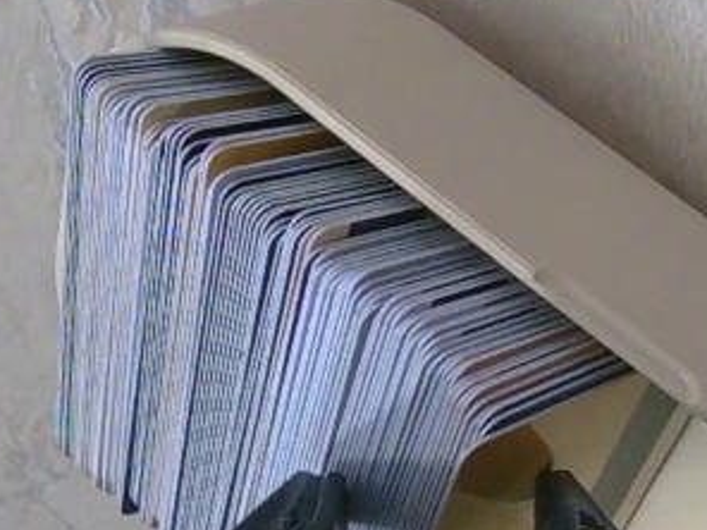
**Question:** Which of the point at (x=168, y=512) and the point at (x=681, y=392) is at the greater distance from the camera? Tell me briefly.
**Answer:** Looks like the point at (x=168, y=512).

**Question:** What's nearer the camera in this picture, the point at (x=385, y=430) or the point at (x=182, y=56)? Tell me briefly.
**Answer:** the point at (x=385, y=430)

**Question:** Tell me if the point at (x=290, y=263) is nearer to the camera than 0.2 meters. Return a boolean.
**Answer:** true

**Question:** Give the depth of the point at (x=216, y=208) relative to the camera. Round it. Answer in a sentence.
**Answer:** The camera is 0.14 meters from the point at (x=216, y=208).

**Question:** How far is the point at (x=550, y=316) from where the picture was taken? Round it. Tell me briefly.
**Answer:** 0.13 meters.

